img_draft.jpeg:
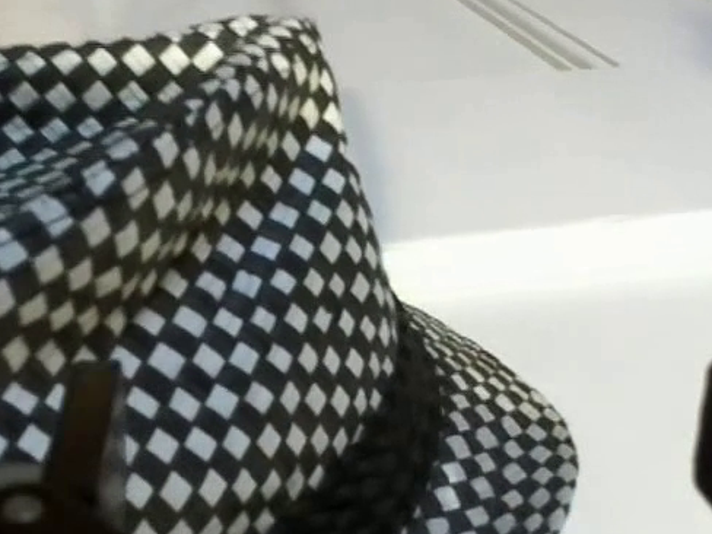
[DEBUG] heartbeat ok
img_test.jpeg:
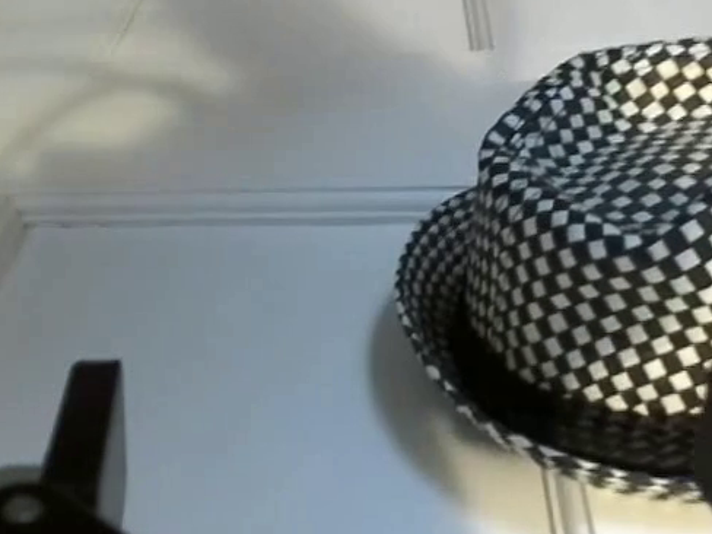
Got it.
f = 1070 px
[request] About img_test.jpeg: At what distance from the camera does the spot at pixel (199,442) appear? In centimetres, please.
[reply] 44.6 centimeters, roughly.
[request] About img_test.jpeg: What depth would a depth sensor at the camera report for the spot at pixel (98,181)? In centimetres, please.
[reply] Its depth is about 61.2 centimeters.
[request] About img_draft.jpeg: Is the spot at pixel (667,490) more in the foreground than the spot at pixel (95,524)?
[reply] nope
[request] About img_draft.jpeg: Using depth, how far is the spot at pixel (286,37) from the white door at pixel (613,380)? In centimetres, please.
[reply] Best guess: 19.6 centimeters.
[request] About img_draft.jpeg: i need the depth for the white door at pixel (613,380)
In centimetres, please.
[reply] The camera is 40.2 centimeters from the white door at pixel (613,380).
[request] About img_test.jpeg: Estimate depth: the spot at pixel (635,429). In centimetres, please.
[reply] 40.0 centimeters or so.
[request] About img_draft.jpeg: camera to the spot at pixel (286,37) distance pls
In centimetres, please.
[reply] 27.3 centimeters or so.
